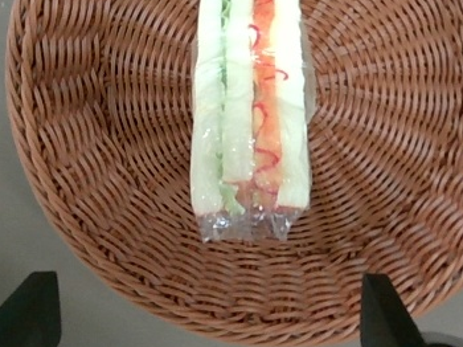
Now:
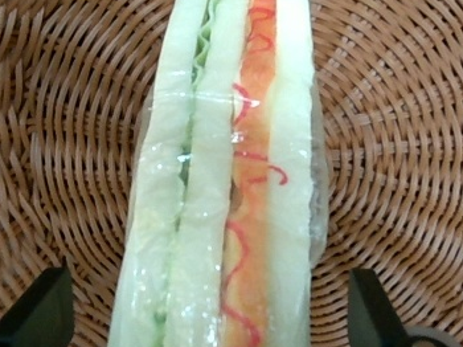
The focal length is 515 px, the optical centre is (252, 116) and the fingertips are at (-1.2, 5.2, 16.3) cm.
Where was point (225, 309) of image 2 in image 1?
[256, 148]
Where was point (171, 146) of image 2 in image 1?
[213, 63]
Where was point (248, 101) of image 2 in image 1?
[259, 33]
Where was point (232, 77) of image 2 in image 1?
[247, 20]
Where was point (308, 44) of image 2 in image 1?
out of view
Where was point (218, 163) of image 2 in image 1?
[244, 70]
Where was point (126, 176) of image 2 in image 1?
[178, 110]
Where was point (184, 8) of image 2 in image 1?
out of view
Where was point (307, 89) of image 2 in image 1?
[297, 23]
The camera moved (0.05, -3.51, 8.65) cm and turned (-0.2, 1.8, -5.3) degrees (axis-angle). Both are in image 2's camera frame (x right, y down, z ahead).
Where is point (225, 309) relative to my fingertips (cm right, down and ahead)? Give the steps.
Match in image 1: (256, 148)
Lens distortion: small
Corrected for the turn = (256, 148) rotated by (0.2, -1.8, 5.3) degrees = (237, 146)
Disparity in y = 146 - 309 = -163 px
Pixels from centre = 146 - 116 = 30 px
Depth = (focal length * move down - pixels from centre * move ahead) / disparity = (515 * (-3.51) - 30 * 8.65) / (-163) = (-1807.65 - 259.5) / (-163) = -2067.15 / (-163) = 12.7 cm
Right of the camera = (x - centre x) * depth / focal length = (225 - 252) * 12.7 / 515 = -0.7 cm
Down from the camera = (y - centre y) * depth / focal length = (309 - 116) * 12.7 / 515 = 4.8 cm
From the fingertips = (right, down, depth) - fingertips = (-0.7, 4.8, 12.7) - (-1.2, 5.2, 16.3) = (0.5, -0.4, -3.6) cm
Between the fingers? maybe
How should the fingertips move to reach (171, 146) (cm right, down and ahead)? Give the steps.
Match in image 1: (213, 63)
Lens distortion: small
Corrected for the turn = (213, 63) rotated by (0.2, -1.8, 5.3) degrees = (202, 57)
Disparity in y = 57 - 146 = -89 px
Pixels from centre = 57 - 116 = -59 px
Depth = (focal length * move down - pixels from centre * move ahead) / disparity = (515 * (-3.51) - (-59) * 8.65) / (-89) = (-1807.65 - (-510.35)) / (-89) = -1297.3 / (-89) = 14.6 cm
Right of the camera = (x - centre x) * depth / focal length = (171 - 252) * 14.6 / 515 = -2.3 cm
Down from the camera = (y - centre y) * depth / focal length = (146 - 116) * 14.6 / 515 = 0.9 cm
From the fingertips = (right, down, depth) - fingertips = (-2.3, 0.9, 14.6) - (-1.2, 5.2, 16.3) = (-1.1, -4.3, -1.7) cm
Between the fingers? no
